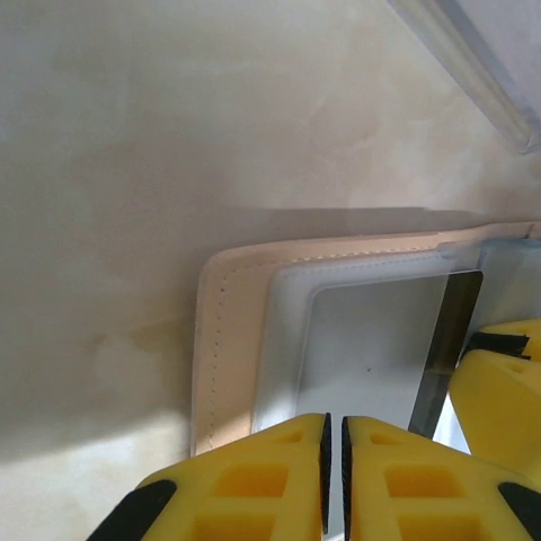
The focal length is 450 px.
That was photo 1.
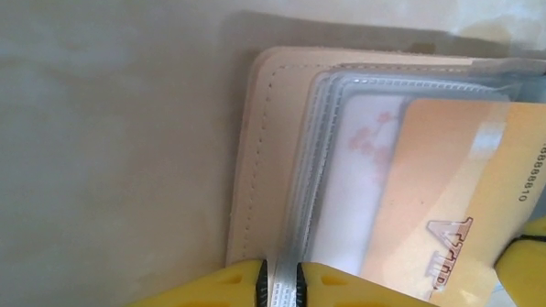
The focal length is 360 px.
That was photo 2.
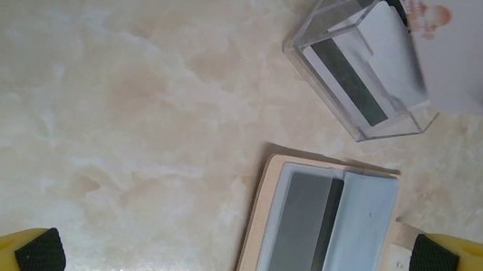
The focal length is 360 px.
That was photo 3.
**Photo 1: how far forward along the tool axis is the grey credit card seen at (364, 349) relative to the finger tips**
0.020 metres

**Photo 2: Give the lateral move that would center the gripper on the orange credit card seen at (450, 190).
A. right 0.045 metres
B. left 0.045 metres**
A

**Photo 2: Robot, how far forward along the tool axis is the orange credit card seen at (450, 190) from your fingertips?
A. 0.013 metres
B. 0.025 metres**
A

